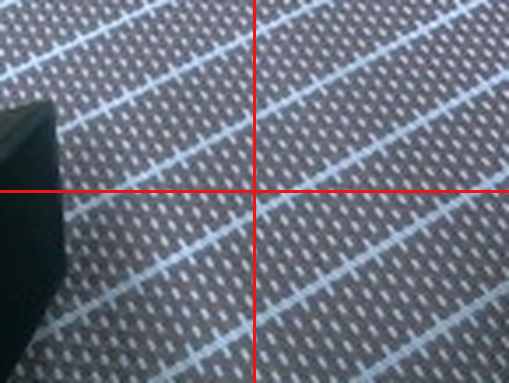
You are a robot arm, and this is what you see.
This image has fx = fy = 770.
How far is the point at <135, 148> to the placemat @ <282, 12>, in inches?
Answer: 1.3
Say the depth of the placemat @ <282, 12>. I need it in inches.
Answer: 4.7
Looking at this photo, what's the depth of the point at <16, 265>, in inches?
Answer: 3.2
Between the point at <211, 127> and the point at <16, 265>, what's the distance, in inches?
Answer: 1.6
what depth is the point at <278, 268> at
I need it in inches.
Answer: 4.1
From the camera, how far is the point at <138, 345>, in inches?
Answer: 4.0
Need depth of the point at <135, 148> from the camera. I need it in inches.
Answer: 4.4
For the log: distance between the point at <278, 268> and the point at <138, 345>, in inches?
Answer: 0.8
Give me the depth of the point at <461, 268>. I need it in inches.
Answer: 4.0
